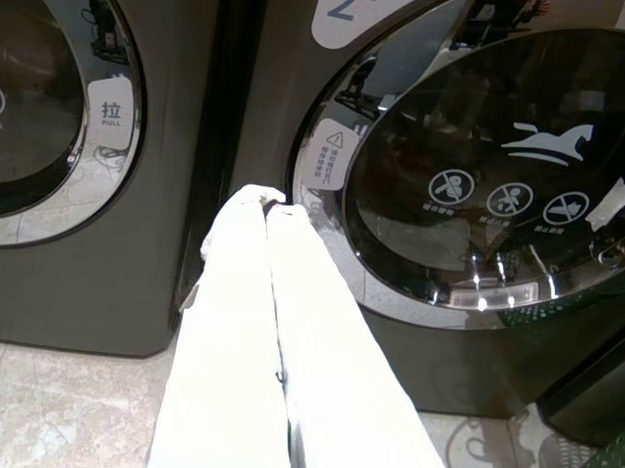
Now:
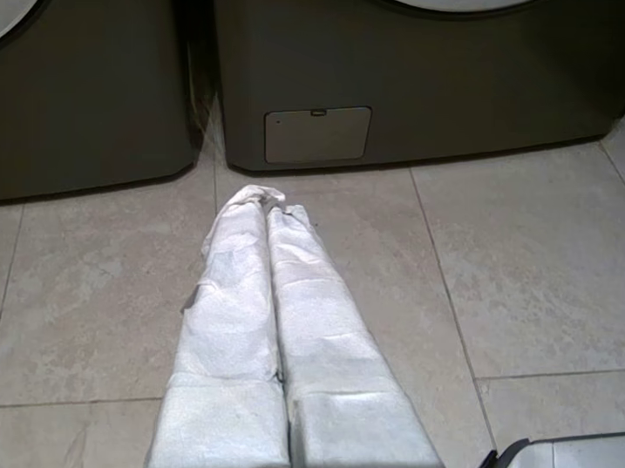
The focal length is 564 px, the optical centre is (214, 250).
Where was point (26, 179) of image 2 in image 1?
[15, 330]
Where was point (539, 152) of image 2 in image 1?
[455, 417]
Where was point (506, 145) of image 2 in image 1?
[430, 406]
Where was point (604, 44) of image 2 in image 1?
[517, 362]
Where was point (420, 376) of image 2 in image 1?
out of view
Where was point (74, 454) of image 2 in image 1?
out of view
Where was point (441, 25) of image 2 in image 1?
[390, 322]
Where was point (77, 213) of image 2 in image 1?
[51, 368]
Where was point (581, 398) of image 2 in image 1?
out of view
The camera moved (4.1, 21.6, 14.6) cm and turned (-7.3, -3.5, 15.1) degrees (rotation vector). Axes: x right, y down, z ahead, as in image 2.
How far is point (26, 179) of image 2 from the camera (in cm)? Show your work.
Match in image 1: (15, 330)
Lens distortion: small
With the camera's turn undone = (15, 330) rotated by (7.3, 3.5, -15.1) degrees = (73, 300)
Shift in y = 300 − 179 = 121 px
Pixels from centre = 300 − 250 = 50 px
Depth = (focal length × move down − pixels from centre × move ahead) ÷ shift = (564 × 21.6 − 50 × 14.6) ÷ 121 = (12182.4 − 730) ÷ 121 = 11452.4 ÷ 121 = 94.6 cm
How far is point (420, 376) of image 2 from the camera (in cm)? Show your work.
Match in image 1: out of view, so can't triangulate
Estimated depth ≈ 74.6 cm
